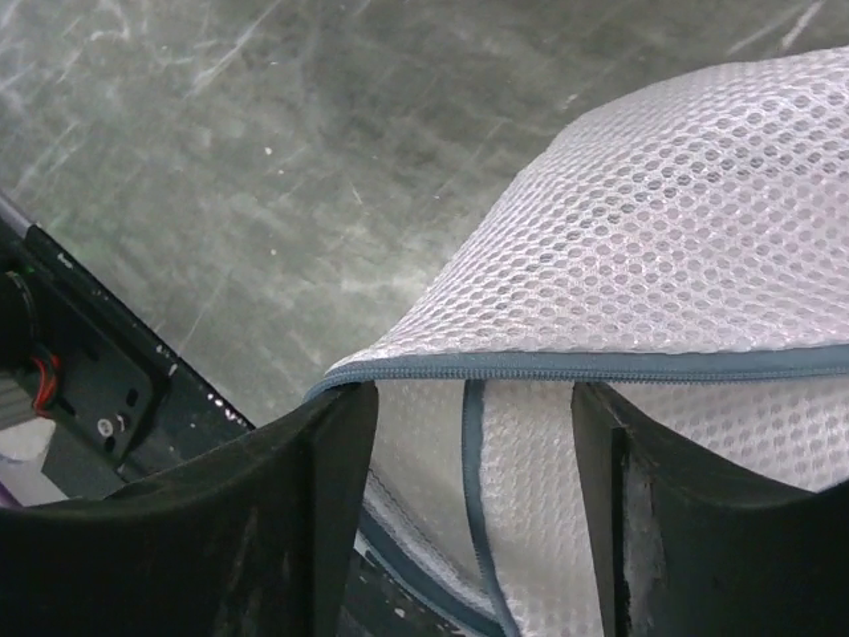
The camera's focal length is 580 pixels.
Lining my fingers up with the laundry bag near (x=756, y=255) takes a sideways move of 0.06 m right.
